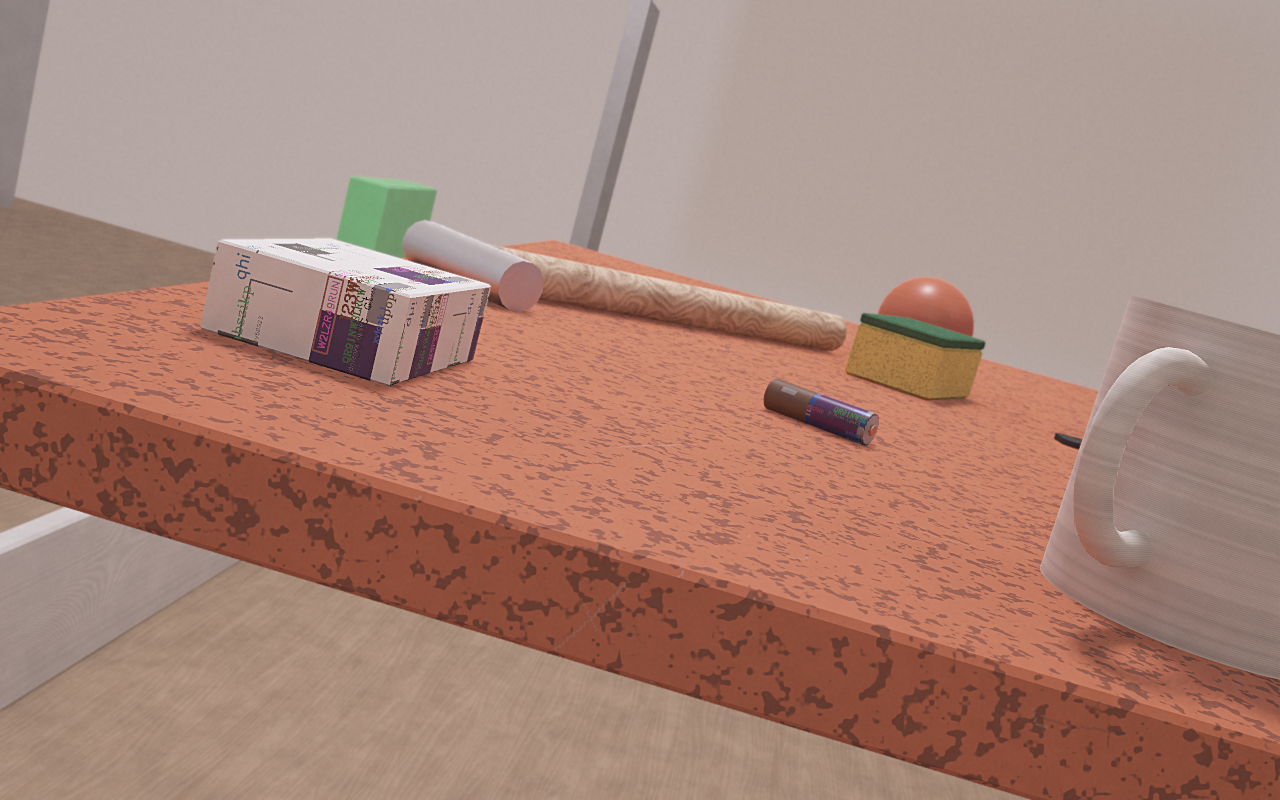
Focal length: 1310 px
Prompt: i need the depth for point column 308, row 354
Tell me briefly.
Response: Approximately 41.9 cm.

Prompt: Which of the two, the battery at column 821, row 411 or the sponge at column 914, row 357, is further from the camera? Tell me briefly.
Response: Probably the sponge.

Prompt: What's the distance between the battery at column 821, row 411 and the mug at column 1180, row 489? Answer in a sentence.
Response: My estimate is 21.1 cm.

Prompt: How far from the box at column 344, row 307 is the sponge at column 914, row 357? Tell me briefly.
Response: approx 43.5 cm

